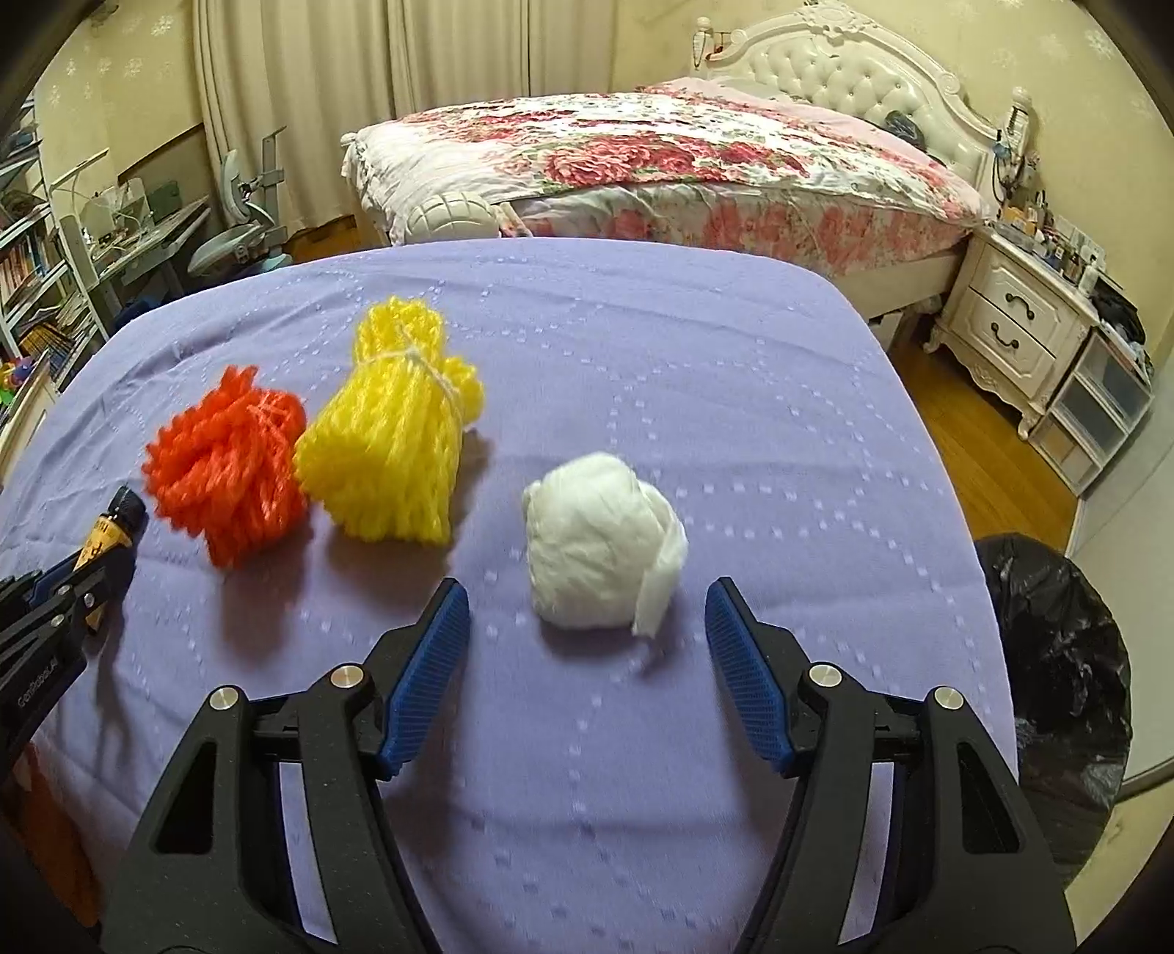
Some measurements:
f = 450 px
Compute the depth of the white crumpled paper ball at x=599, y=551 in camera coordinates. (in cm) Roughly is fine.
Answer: It's 10 cm away.
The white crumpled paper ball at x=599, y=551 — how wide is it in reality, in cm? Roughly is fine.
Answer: 4 cm wide.
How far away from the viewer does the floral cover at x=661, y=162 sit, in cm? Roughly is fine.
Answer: Its depth is about 48 cm.
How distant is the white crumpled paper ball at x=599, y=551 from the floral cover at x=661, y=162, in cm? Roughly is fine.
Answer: Roughly 57 cm.
